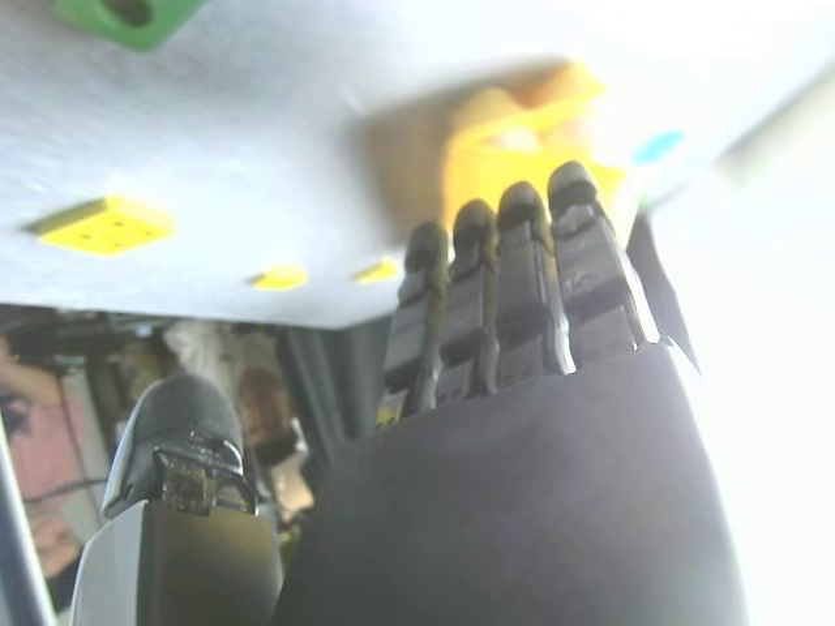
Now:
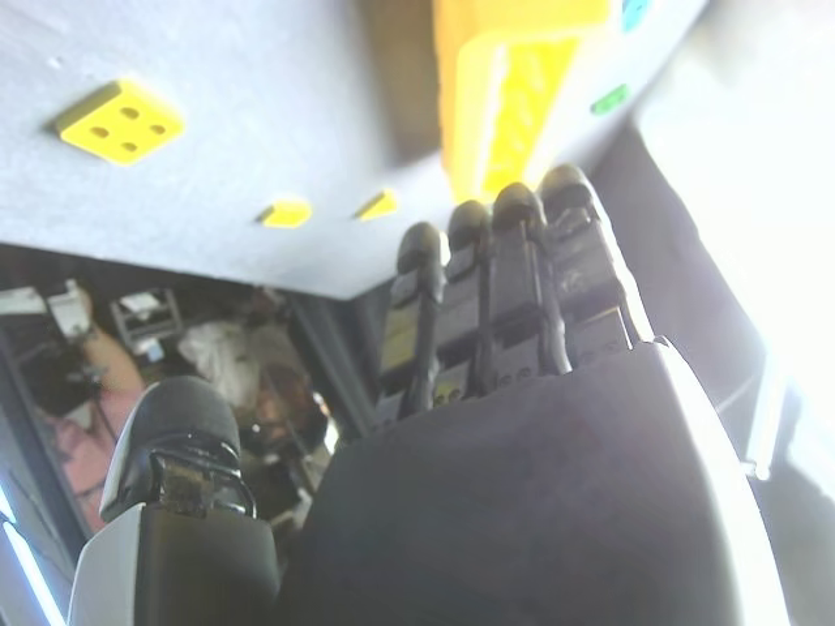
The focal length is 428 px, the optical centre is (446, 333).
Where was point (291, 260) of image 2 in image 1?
[281, 306]
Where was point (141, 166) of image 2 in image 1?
[127, 255]
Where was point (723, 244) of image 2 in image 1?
[713, 360]
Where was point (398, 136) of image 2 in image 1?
[401, 227]
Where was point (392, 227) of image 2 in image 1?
[389, 286]
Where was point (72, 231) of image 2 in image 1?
[51, 293]
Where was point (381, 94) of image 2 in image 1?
[385, 201]
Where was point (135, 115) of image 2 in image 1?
[120, 225]
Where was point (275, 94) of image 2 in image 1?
[273, 203]
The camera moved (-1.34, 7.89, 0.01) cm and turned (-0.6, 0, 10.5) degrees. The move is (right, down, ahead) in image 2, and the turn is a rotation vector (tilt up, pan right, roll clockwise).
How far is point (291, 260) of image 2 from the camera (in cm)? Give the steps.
Match in image 1: (281, 306)
Lens distortion: small
Corrected for the turn = (281, 306) rotated by (0.6, 0, -10.5) degrees = (278, 332)
Parallax in y = 332 - 260 = 72 px
Pixels from centre = 332 - 333 = -1 px
Depth = (focal length * move down - pixels from centre * move ahead) / parallax = (428 * 7.89 - (-1) * 0.01) / 72 = (3376.92 - (-0.01)) / 72 = 3376.93 / 72 = 46.9 cm
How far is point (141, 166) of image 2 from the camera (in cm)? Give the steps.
Match in image 1: (127, 255)
Lens distortion: small
Corrected for the turn = (127, 255) rotated by (0.6, 0, -10.5) degrees = (117, 310)
Parallax in y = 310 - 166 = 144 px
Pixels from centre = 310 - 333 = -23 px
Depth = (focal length * move down - pixels from centre * move ahead) / parallax = (428 * 7.89 - (-23) * 0.01) / 144 = (3376.92 - (-0.23)) / 144 = 3377.15 / 144 = 23.5 cm
